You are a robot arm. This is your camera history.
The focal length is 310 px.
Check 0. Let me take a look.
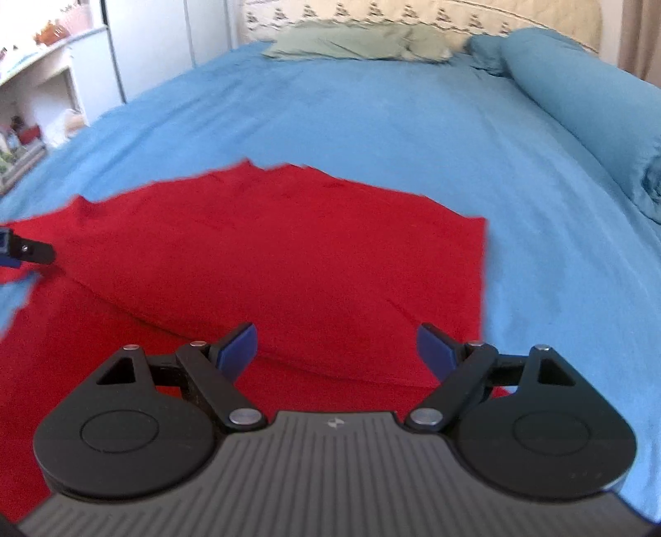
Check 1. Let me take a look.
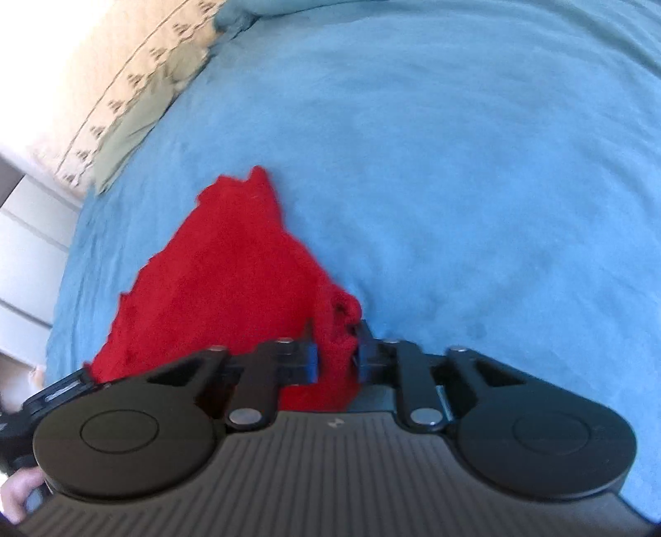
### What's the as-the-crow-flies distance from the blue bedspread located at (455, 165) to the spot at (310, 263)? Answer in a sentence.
The blue bedspread located at (455, 165) and the spot at (310, 263) sit about 0.096 m from each other.

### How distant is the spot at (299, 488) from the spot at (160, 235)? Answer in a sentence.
The straight-line distance between the spot at (160, 235) and the spot at (299, 488) is 0.378 m.

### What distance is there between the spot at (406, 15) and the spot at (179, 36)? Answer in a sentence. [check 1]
A straight line from the spot at (406, 15) to the spot at (179, 36) would be 1.191 m long.

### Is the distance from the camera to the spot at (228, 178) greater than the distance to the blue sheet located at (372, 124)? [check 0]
No.

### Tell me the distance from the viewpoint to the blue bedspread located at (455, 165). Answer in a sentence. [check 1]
The range from the camera to the blue bedspread located at (455, 165) is 0.155 m.

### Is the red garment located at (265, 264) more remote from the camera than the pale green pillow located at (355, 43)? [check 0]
No.

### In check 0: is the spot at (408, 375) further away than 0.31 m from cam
No.

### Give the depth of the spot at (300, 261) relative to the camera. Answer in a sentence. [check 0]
The spot at (300, 261) sits 0.235 m from the camera.

